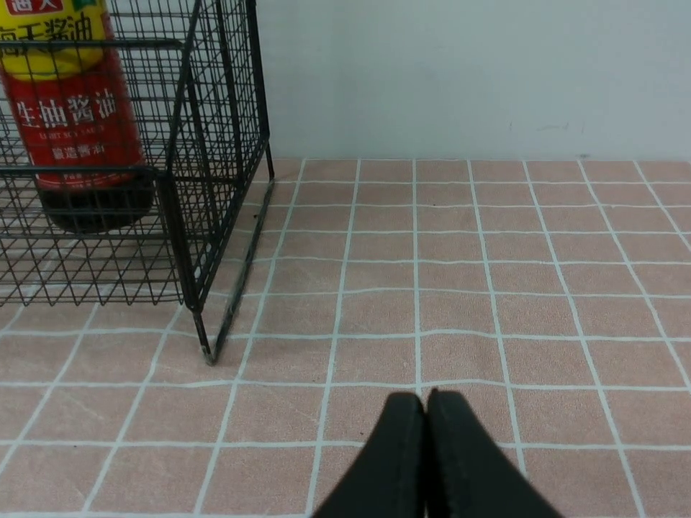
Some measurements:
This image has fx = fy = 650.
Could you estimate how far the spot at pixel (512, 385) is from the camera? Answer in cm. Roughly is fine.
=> 36 cm
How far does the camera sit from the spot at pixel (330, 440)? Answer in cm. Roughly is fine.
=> 34 cm
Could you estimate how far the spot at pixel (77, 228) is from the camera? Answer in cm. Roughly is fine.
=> 42 cm
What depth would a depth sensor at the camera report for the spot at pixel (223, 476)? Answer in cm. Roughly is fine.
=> 32 cm
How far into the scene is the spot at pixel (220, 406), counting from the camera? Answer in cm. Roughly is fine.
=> 36 cm
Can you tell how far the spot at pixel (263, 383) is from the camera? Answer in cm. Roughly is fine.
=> 38 cm
